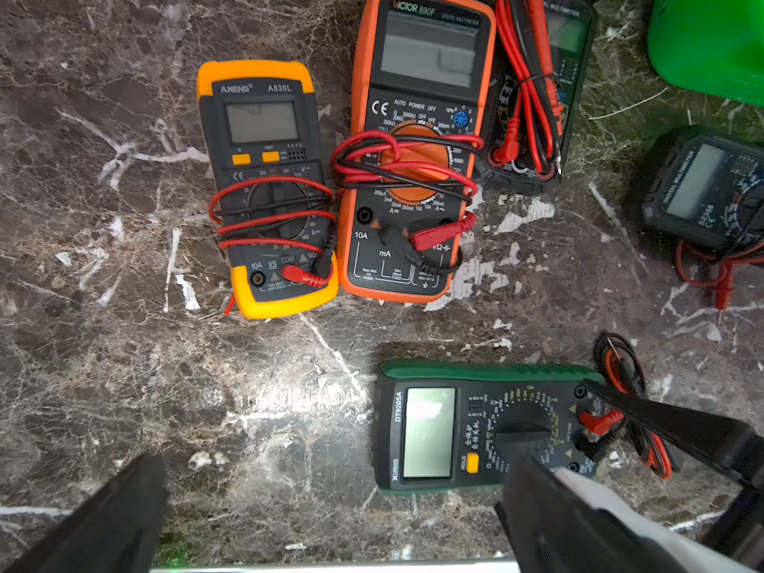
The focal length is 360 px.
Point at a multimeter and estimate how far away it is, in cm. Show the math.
Location: (465, 417)
Edge pixels: (375, 424), (582, 431)
Size in pixels = √((582 − 375)² + (431 − 424)²) = 207 px
True size ≈ 15.0 cm
Distance = focal length × true size / size in pixels = 360 × 15.0 / 207 = 26.1 cm
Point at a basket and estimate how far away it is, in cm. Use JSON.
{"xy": [730, 44], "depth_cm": 20.4}
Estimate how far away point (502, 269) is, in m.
0.27
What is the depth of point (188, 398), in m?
0.26
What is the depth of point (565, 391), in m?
0.26
